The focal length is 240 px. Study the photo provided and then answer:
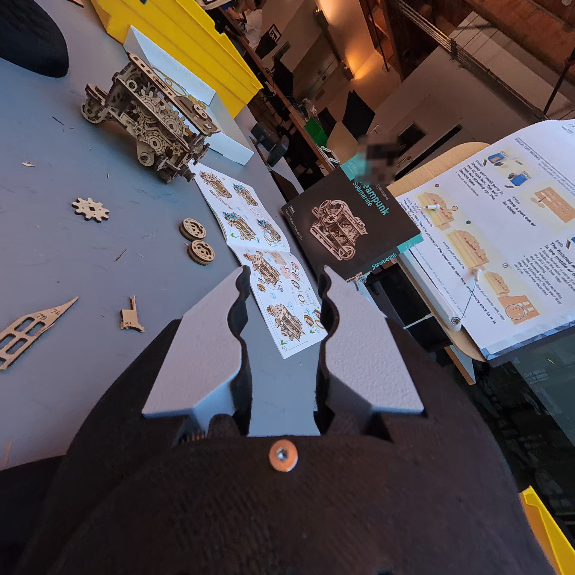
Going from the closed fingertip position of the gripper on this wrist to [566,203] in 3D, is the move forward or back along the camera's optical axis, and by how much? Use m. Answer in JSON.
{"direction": "forward", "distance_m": 0.207}

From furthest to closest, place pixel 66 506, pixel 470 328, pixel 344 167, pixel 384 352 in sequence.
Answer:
pixel 344 167 > pixel 470 328 > pixel 384 352 > pixel 66 506

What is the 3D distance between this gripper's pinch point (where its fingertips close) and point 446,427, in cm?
11.3

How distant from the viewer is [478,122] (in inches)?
149.13

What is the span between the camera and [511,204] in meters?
0.383

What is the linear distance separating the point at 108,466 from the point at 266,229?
1.152ft

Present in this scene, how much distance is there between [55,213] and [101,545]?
20.8cm

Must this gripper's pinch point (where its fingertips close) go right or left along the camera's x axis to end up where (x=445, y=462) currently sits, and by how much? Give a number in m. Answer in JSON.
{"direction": "right", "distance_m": 0.036}

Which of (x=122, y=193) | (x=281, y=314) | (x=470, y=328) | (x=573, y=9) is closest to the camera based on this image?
(x=122, y=193)

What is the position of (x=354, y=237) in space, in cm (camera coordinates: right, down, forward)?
(11.1, -8.3, 40.0)

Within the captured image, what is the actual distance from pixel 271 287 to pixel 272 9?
23.877 feet

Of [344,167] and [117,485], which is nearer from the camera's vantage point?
[117,485]

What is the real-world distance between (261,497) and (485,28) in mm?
6273

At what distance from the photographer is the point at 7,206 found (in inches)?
5.92

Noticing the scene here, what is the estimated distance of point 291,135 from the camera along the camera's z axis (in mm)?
2350

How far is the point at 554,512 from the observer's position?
3005 millimetres

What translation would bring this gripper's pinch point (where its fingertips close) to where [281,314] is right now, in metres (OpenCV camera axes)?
(-0.006, 0.046, 0.141)

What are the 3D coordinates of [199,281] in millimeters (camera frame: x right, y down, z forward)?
(-84, -6, 229)

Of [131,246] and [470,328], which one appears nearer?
[131,246]

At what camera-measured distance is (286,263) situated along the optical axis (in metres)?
0.366

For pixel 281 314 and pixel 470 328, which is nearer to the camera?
pixel 281 314

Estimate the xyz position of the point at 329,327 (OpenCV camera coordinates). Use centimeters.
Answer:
(1.8, 1.7, 10.3)

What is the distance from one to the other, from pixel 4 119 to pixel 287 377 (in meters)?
0.309

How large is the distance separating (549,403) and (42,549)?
464.4cm

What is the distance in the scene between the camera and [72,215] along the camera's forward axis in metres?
0.177

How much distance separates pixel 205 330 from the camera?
0.087 m

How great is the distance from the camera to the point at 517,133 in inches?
16.00
